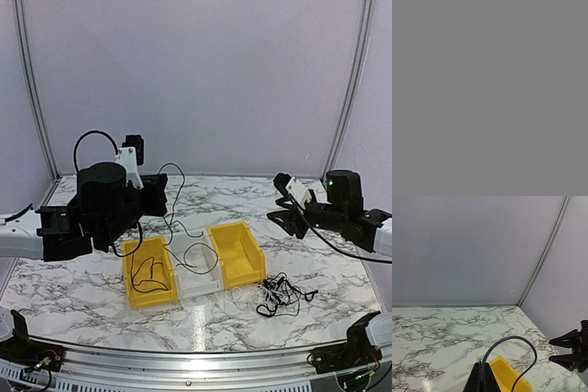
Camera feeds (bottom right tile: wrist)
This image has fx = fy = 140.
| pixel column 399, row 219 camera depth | 354 millimetres. |
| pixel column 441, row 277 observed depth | 568 millimetres. |
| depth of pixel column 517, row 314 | 803 millimetres. |
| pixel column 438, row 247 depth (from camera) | 488 millimetres. |
